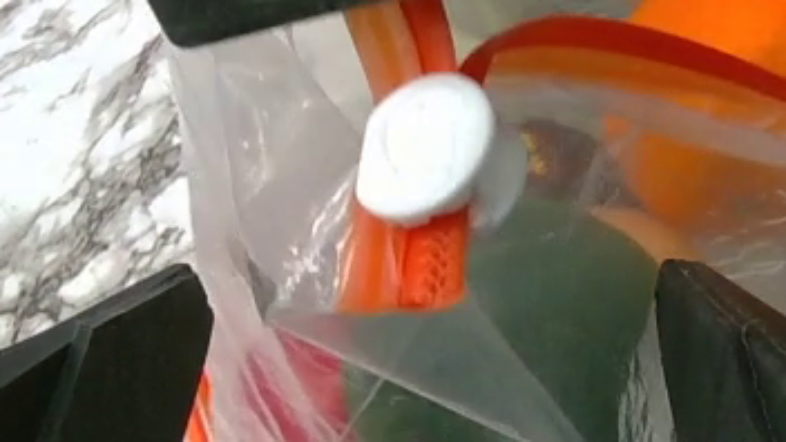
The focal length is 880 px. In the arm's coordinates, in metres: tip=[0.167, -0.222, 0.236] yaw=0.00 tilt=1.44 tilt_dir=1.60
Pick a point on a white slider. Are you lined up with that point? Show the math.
White slider: pixel (436, 150)
Spot straight below the gripper: (430, 281)
Offset right in the image ≈ 0.019 m
Offset up in the image ≈ -0.021 m, ignoring height (the point only appears above the landing spot because of the viewpoint)
Image right, in the arm's axes = (cos(yaw), sin(yaw)) = (cos(0.00), sin(0.00)) = (1.000, 0.000)
Image up, in the arm's axes = (-sin(yaw), cos(yaw)) = (0.000, 1.000)
Move = offset right * image right + offset up * image up = 0.019 * (1.000, 0.000) + (-0.021) * (0.000, 1.000) = (0.019, -0.021) m
Goal = tip + move = (0.167, -0.222) + (0.019, -0.021) = (0.186, -0.243) m
Length of the move = sqrt(0.019^2 + (-0.021)^2) = 0.028 m
Lined up (within 0.02 m)? 0.028 >= 0.02, so no
